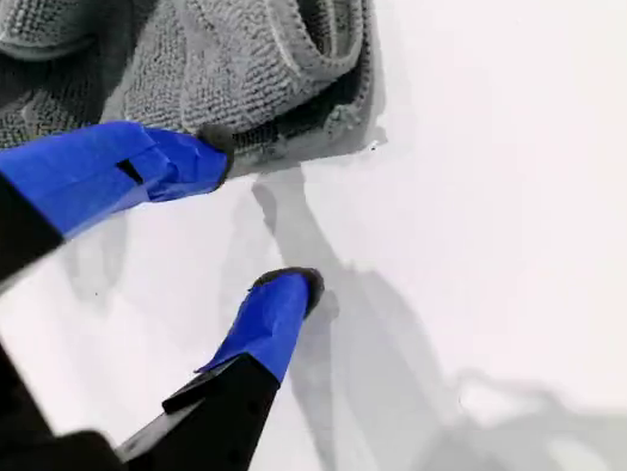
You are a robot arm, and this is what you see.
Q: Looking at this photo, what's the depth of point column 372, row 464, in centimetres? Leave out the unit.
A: 14.8
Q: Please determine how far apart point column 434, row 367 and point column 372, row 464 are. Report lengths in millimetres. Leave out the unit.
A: 36
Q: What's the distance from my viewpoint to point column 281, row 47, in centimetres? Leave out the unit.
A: 11.9
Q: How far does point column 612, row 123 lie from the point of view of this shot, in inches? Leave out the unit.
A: 4.0
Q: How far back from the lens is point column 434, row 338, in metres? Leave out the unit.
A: 0.132
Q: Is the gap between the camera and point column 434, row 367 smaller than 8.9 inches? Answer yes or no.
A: yes
